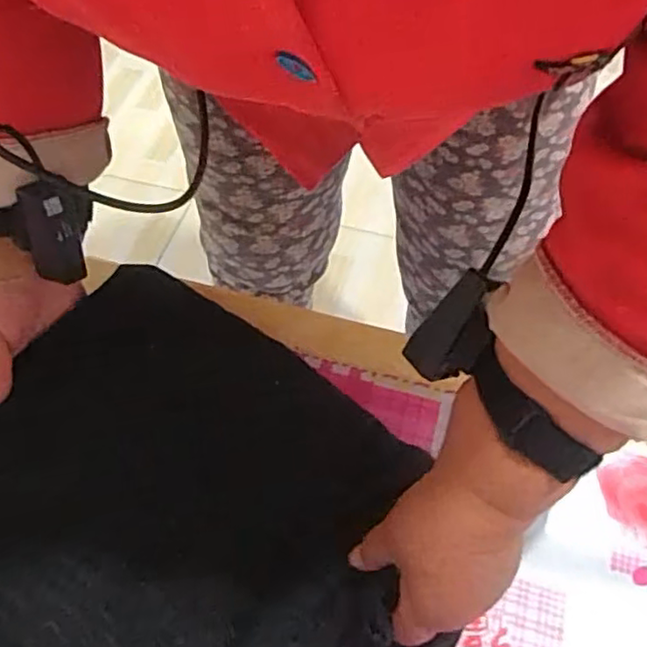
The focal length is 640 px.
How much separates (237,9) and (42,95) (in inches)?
10.20

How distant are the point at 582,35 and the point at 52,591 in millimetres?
453

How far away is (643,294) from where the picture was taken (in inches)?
10.86

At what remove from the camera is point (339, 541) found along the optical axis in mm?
446

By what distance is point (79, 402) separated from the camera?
49.1cm

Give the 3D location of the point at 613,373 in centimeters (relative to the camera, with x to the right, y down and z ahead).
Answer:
(12.9, 2.1, 29.0)

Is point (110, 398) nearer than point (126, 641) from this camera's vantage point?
No

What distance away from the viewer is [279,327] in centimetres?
53.9

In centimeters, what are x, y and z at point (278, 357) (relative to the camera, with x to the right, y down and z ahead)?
(-3.4, 2.4, 49.3)

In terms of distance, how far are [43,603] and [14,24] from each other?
38.2 cm

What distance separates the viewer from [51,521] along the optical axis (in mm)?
465

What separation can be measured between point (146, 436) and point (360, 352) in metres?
0.18

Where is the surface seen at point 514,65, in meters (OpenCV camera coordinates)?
(0.073, -0.100, 0.239)

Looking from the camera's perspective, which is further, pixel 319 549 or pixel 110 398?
pixel 110 398

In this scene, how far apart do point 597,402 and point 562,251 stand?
7.1 centimetres

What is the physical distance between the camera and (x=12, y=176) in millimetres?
433

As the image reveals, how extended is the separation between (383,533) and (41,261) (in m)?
0.29

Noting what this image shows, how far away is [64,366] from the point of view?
497 mm

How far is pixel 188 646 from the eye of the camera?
428 millimetres

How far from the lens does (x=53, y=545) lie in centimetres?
45.8
